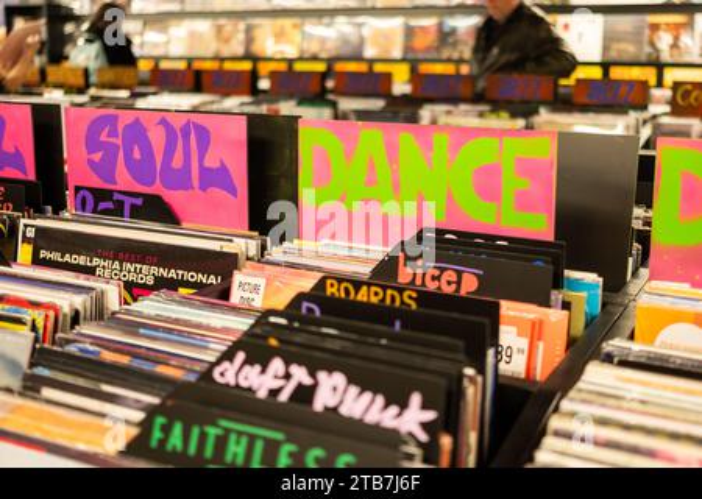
the black divider card located at column 258, row 434 real-world length (centimetres): 30
